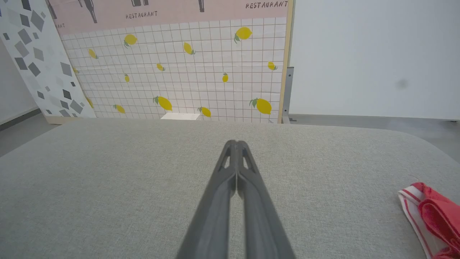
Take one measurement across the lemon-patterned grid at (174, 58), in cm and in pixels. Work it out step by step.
Real size ≈ 47.3 cm
Opposite edges: (173, 23), (177, 111)
Size in pixels = √((177 - 173)² + (111 - 23)²) = 88 px
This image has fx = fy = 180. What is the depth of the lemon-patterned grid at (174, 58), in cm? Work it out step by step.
Depth = focal length · real size / size in pixels = 180 · 47.3 / 88 = 96.8 cm
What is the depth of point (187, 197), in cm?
27.4
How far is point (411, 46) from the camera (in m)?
0.859
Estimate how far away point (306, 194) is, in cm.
26.5
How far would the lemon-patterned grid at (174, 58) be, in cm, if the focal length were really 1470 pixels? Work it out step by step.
Depth = focal length · real size / size in pixels = 1470 · 47.3 / 88 = 790.1 cm
